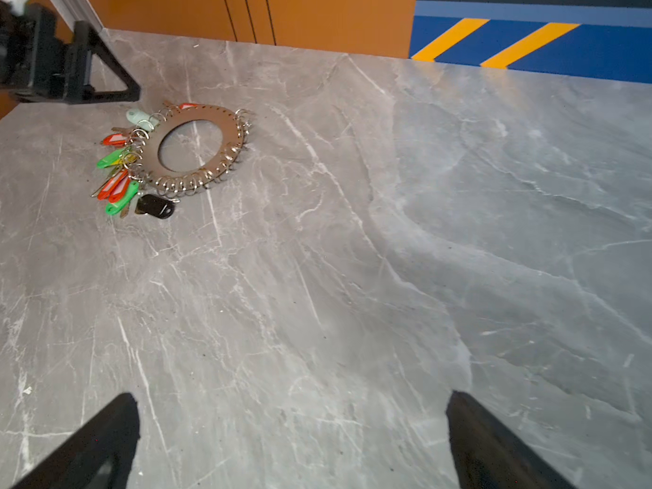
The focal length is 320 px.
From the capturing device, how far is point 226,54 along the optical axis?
0.480 metres

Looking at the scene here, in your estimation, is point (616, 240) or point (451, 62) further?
point (451, 62)

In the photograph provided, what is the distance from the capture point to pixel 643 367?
0.247m

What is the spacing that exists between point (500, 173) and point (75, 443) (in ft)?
1.186

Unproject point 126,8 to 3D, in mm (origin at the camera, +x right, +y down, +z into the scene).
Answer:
(-363, -400, 516)

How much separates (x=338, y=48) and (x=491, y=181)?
27.8cm

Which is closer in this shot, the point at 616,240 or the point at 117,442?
the point at 117,442

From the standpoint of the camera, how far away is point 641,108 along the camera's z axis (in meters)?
0.352

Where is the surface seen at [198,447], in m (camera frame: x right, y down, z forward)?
(-0.097, 0.141, 0.236)

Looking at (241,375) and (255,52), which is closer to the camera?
(241,375)

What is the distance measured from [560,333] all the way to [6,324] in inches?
19.52

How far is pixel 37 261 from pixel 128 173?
135 millimetres

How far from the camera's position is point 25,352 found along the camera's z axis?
277 millimetres

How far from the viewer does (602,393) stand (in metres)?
0.241

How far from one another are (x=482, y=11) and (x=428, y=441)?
0.402m

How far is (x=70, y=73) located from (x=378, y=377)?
345mm

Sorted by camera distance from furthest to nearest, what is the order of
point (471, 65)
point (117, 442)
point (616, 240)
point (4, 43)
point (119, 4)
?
point (119, 4) > point (471, 65) > point (616, 240) > point (4, 43) > point (117, 442)

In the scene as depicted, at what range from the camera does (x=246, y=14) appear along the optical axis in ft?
1.484

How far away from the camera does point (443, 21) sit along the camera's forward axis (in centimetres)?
38.0

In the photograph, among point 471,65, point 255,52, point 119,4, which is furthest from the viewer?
point 119,4

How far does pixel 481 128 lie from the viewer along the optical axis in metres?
0.359

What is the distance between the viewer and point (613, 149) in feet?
1.090

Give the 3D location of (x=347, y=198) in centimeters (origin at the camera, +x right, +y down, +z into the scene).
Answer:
(1.9, -4.6, 33.1)
